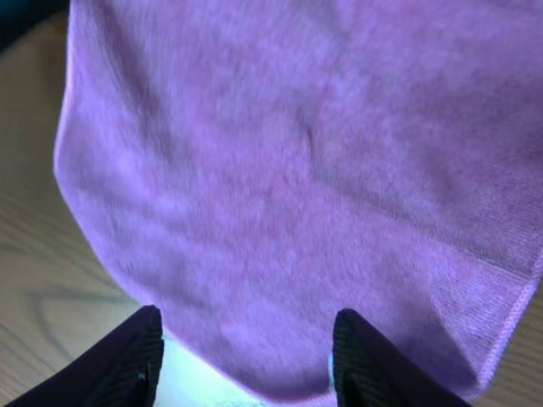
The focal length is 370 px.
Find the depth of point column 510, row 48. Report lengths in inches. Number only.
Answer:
8.1
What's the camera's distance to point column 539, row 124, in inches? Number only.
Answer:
7.9
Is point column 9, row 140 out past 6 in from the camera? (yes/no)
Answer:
yes
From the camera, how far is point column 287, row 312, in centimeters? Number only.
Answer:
23.5
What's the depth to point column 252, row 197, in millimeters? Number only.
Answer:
244
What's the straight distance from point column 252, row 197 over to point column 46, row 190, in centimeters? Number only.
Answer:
18.3
